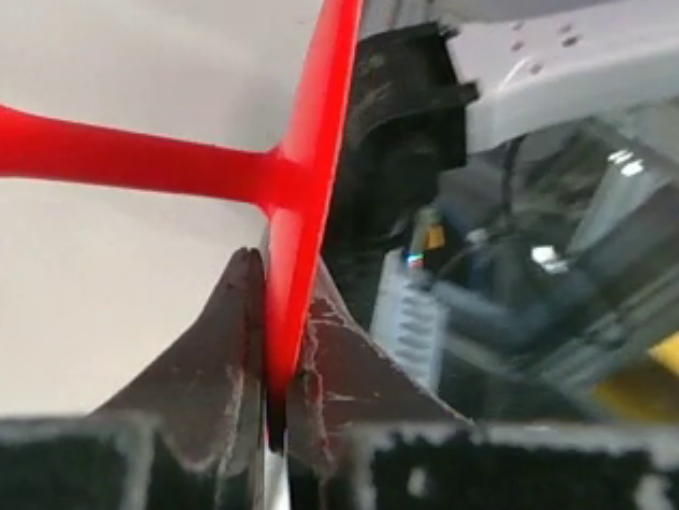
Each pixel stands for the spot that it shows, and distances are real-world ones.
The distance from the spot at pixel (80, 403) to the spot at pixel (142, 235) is 11.4 centimeters.
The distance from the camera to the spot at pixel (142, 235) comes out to 50.8 centimeters.
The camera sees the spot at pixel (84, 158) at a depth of 11.5 centimeters.
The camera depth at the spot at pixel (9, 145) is 11.5 centimeters.
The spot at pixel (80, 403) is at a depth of 43.8 centimeters.
